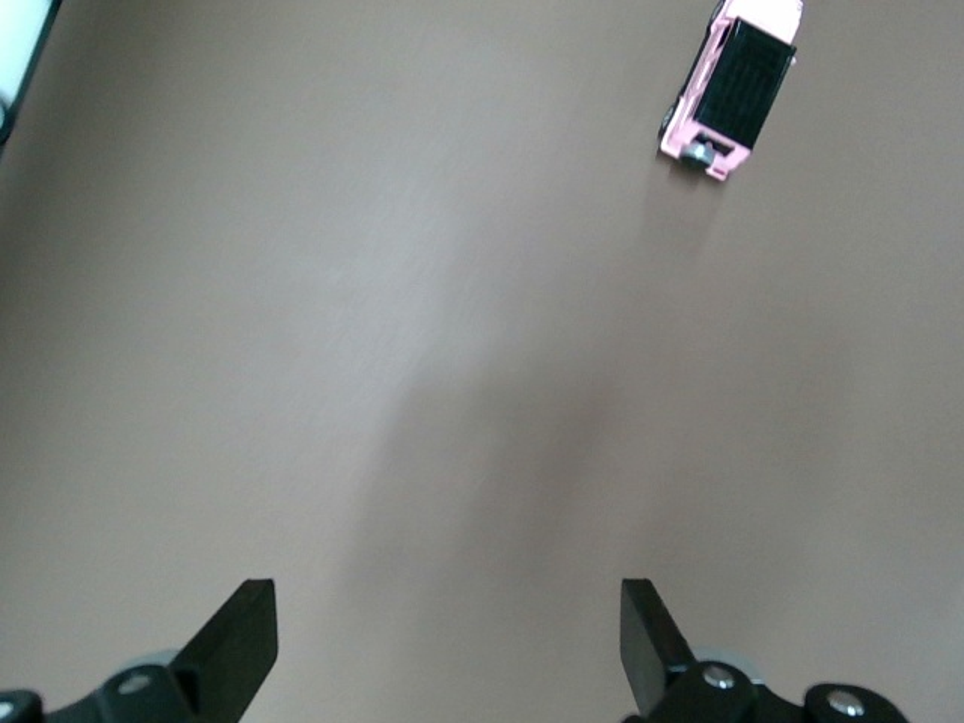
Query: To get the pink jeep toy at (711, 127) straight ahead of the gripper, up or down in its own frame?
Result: Up.
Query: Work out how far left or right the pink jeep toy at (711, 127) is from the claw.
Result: Right by 5.6 inches.
